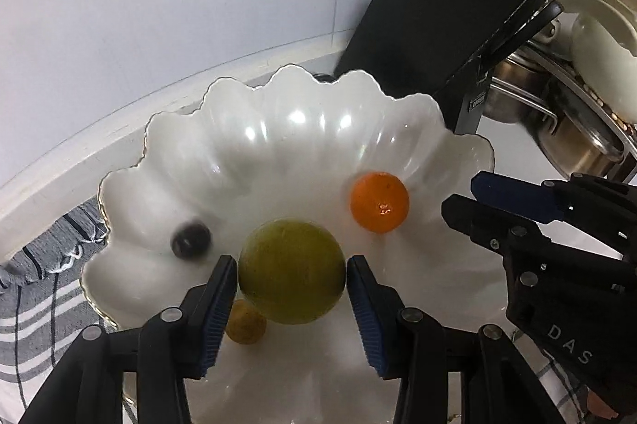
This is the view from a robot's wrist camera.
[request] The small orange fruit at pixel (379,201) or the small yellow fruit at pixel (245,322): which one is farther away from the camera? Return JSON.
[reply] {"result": "small orange fruit"}
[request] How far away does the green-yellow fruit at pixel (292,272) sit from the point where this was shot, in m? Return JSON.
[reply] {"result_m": 0.100}
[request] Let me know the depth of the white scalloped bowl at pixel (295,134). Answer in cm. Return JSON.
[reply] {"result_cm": 24.1}
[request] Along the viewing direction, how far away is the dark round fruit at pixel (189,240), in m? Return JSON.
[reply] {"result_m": 0.192}
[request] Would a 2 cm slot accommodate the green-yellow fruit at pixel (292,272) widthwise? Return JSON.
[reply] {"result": false}
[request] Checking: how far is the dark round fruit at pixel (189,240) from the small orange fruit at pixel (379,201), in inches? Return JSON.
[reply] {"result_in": 5.4}
